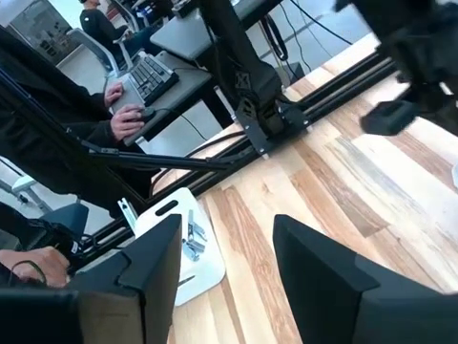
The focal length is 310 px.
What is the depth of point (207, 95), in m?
1.021
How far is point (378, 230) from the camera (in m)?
0.445
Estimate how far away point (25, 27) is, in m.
4.386
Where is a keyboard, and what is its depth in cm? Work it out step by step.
Location: (153, 77)
Edges: (137, 92), (164, 65)
Size in the image = sqrt((164 - 137)^2 + (92 - 65)^2) = 38 px
True size: about 14.6 cm
Depth = focal length * true size / size in the image = 310 * 14.6 / 38 = 119.1 cm
